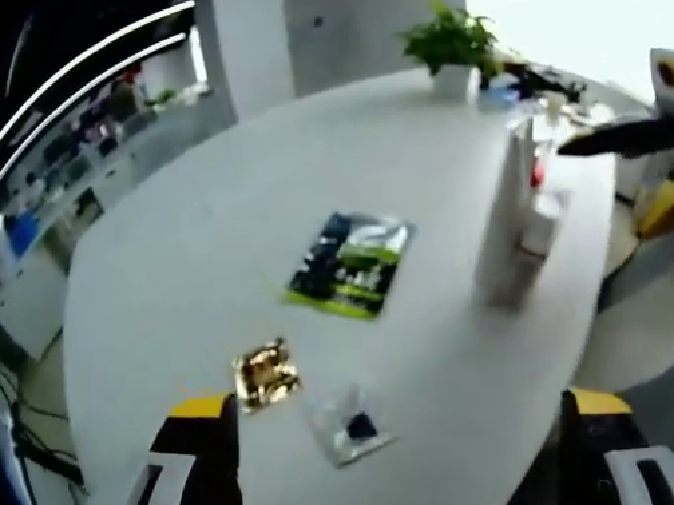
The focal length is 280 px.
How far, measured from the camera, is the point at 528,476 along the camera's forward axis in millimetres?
134

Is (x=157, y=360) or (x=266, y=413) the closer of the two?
(x=266, y=413)

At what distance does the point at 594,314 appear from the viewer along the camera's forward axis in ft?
0.734

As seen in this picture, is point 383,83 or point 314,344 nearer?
point 314,344

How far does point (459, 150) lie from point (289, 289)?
42.9 centimetres

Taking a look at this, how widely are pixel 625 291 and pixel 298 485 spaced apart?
0.397m

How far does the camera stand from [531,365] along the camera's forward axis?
0.645 ft

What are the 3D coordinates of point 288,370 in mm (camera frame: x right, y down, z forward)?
(-49, 109, 250)

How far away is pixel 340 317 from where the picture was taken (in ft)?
0.927

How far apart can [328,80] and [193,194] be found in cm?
264.7

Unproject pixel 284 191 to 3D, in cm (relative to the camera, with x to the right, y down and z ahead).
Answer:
(-9.5, -10.6, 48.8)

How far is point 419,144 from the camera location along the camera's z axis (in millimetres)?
545

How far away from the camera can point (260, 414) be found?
0.727 feet

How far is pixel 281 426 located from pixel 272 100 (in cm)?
291.1

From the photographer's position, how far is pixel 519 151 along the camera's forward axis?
0.139m

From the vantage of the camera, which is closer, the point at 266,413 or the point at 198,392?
the point at 266,413

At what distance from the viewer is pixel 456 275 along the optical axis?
0.288m
